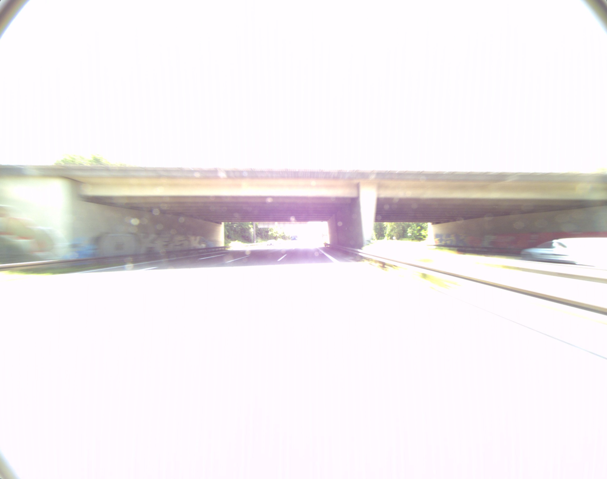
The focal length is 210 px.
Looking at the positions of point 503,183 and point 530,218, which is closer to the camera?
point 503,183

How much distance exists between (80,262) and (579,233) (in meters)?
40.6

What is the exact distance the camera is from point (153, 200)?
18438 mm

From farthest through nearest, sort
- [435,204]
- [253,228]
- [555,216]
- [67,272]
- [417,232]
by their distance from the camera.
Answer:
[417,232] → [253,228] → [555,216] → [435,204] → [67,272]

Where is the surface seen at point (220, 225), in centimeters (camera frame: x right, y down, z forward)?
(-1588, -316, 4025)

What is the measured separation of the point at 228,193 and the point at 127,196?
7.36 m

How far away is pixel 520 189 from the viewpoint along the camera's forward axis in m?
17.4

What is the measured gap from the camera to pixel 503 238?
27800mm

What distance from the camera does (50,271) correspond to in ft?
44.0

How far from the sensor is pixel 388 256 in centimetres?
898

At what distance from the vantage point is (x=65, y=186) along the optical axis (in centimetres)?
1443

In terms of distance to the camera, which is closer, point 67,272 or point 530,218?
point 67,272

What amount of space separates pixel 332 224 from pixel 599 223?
2706 centimetres

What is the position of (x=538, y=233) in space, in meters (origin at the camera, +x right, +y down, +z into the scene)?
(25.92, -0.90, 23.67)

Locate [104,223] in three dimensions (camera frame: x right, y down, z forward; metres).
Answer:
(-16.13, -1.51, 17.20)

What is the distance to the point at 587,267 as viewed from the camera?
1288 centimetres

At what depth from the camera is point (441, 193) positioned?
55.9 feet

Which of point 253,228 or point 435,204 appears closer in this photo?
point 435,204

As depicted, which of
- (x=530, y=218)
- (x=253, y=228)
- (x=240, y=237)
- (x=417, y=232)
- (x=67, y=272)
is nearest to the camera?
(x=67, y=272)

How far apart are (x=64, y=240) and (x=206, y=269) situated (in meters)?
10.7

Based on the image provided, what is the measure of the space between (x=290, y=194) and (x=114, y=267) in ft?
45.5

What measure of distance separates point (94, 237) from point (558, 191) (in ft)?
122

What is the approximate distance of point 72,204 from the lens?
14799 millimetres
